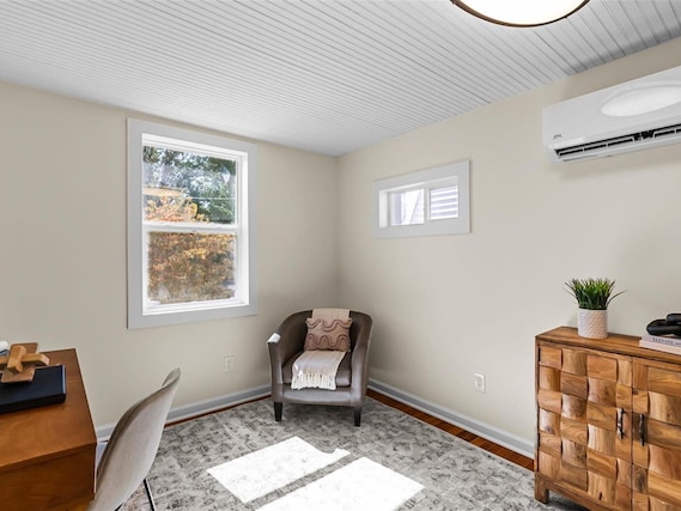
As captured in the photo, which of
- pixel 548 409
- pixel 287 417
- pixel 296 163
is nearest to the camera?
pixel 548 409

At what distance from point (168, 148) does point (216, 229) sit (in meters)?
0.73

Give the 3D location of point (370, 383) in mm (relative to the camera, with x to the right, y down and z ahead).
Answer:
(288, 1234, 3426)

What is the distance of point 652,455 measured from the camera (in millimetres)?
1496

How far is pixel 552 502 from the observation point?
1842mm

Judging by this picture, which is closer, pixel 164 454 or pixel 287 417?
pixel 164 454

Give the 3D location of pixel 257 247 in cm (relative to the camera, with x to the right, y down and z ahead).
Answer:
(-75, -8, 324)

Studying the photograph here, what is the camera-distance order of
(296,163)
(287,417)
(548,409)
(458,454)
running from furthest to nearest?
(296,163), (287,417), (458,454), (548,409)

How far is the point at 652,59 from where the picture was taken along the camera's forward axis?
1.79 m

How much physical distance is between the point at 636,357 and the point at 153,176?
3.21 m

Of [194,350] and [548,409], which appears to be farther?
[194,350]

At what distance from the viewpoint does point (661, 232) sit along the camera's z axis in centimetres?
178

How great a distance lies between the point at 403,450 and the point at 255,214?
7.25 feet

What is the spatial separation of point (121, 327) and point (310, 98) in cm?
210

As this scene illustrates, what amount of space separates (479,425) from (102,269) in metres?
2.87

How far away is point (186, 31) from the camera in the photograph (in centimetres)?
165

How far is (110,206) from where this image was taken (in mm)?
2526

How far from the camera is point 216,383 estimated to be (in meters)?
3.00

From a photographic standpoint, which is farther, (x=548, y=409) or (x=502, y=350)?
(x=502, y=350)

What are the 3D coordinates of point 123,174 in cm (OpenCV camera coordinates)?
(-156, -59, 257)

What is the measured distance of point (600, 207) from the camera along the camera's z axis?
1.98m

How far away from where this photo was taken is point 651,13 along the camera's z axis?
154 cm

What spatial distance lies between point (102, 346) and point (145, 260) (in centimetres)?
68
